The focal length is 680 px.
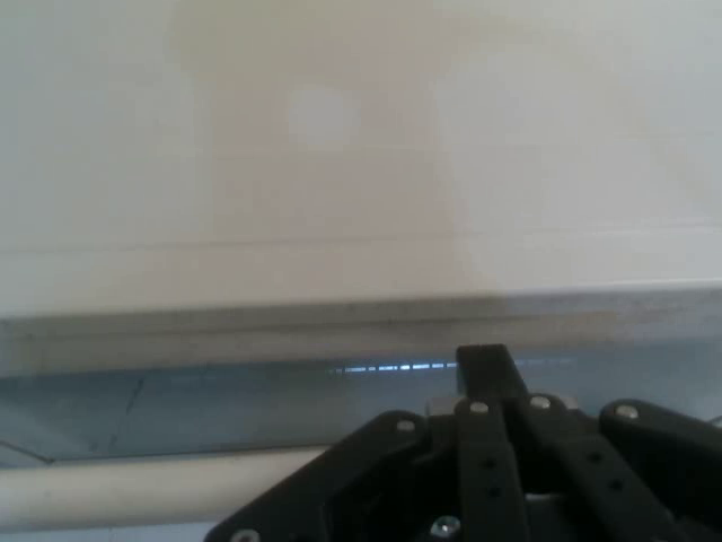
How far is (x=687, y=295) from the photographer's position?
0.698 ft

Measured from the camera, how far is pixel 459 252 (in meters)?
0.21

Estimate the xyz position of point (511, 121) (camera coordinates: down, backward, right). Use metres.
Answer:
(-0.051, -0.233, 0.051)

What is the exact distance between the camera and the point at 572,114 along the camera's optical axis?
0.771 feet

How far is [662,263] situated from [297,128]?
124 millimetres

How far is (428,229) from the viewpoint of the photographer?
0.21 m

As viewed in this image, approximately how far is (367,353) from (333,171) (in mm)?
64

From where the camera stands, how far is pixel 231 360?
0.23m

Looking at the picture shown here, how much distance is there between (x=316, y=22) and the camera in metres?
0.25

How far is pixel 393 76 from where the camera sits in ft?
0.79

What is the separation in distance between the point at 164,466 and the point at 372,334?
74 millimetres

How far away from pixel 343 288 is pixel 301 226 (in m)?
0.03

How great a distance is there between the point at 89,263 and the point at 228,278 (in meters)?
0.04

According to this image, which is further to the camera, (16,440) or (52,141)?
(16,440)

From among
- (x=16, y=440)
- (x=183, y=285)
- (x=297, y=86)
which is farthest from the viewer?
(x=16, y=440)

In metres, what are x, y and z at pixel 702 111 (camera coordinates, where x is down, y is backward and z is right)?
(-0.055, -0.238, 0.118)

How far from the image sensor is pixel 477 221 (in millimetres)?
215

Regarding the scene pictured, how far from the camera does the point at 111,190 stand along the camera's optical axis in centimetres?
21.5

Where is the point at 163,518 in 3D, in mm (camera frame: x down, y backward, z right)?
(70, -194, -56)

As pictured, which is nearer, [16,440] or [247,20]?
[247,20]

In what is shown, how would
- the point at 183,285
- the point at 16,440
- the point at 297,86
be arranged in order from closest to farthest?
the point at 183,285 → the point at 297,86 → the point at 16,440
